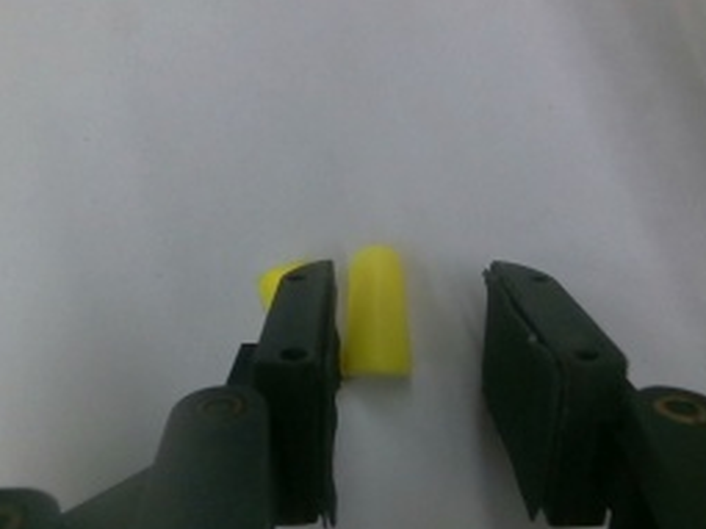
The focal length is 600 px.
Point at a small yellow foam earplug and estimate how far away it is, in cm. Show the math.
Pixel: (375, 311)
Opposite edges: (376, 245), (376, 378)
Apparent size = 378 - 245 = 133 px
True size ≈ 2.7 cm
Depth = focal length * true size / apparent size = 600 * 2.7 / 133 = 12.2 cm
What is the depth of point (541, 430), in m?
0.074
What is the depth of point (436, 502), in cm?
11.6
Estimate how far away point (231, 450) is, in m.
0.062
